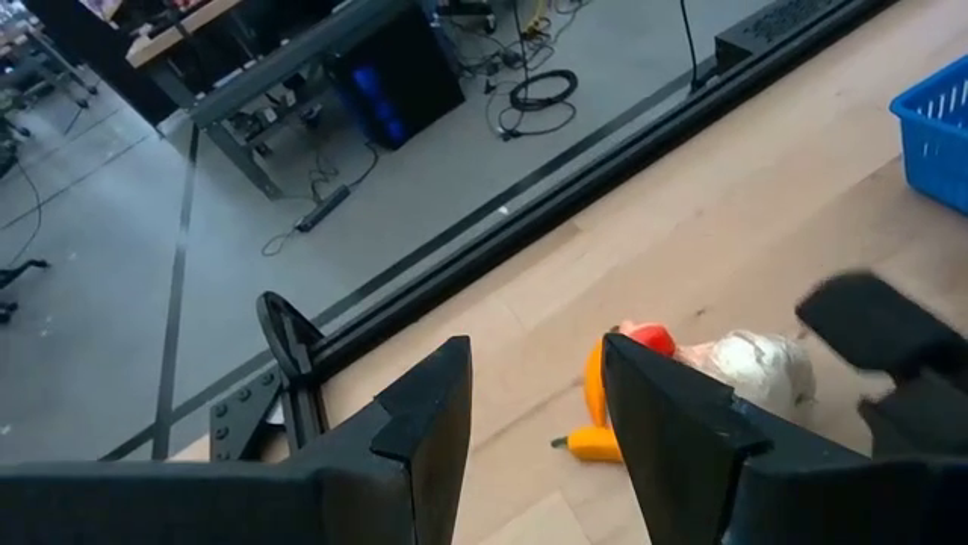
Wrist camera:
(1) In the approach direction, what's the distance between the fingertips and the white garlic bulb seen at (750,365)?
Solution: 86 mm
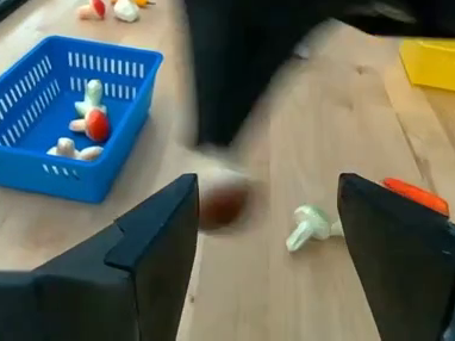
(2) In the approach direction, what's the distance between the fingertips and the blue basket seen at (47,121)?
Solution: 234 mm
